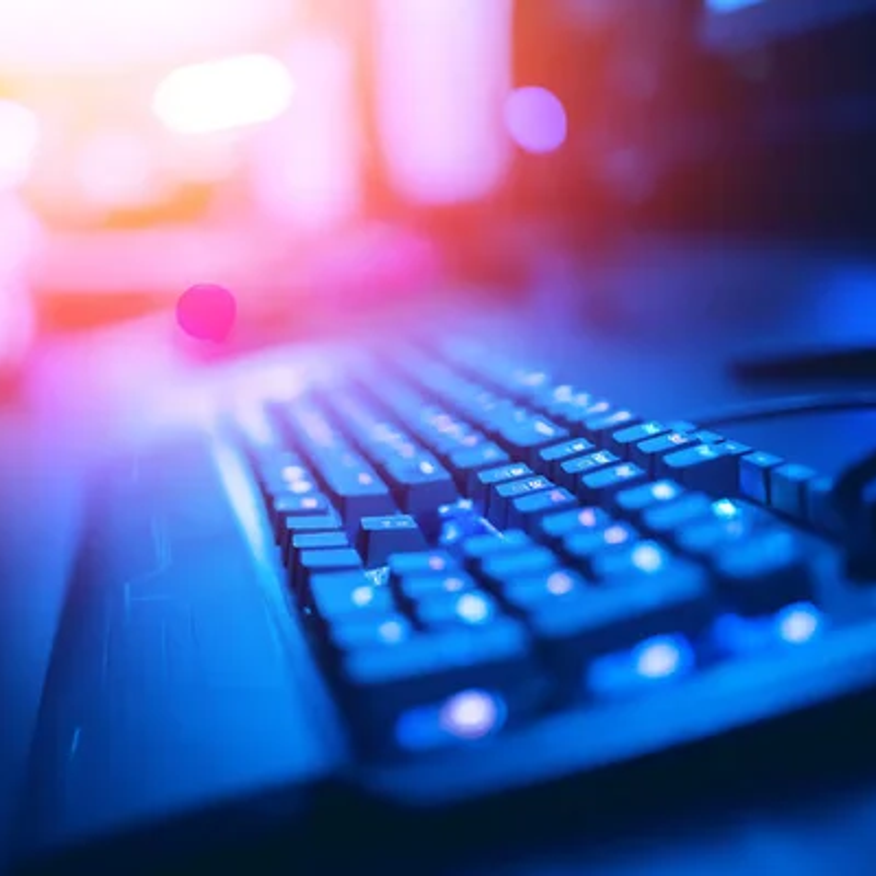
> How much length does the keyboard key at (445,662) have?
3.6 cm
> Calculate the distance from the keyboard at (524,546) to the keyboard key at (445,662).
4.5 cm
